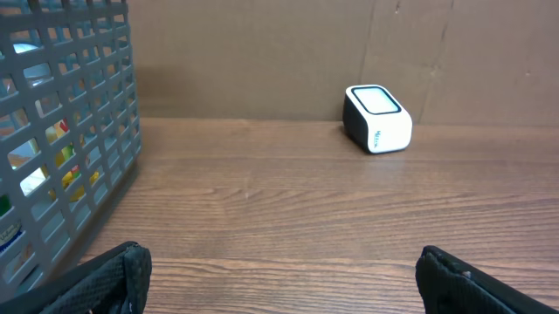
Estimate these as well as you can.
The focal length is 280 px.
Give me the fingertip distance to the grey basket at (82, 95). around 0.255 meters
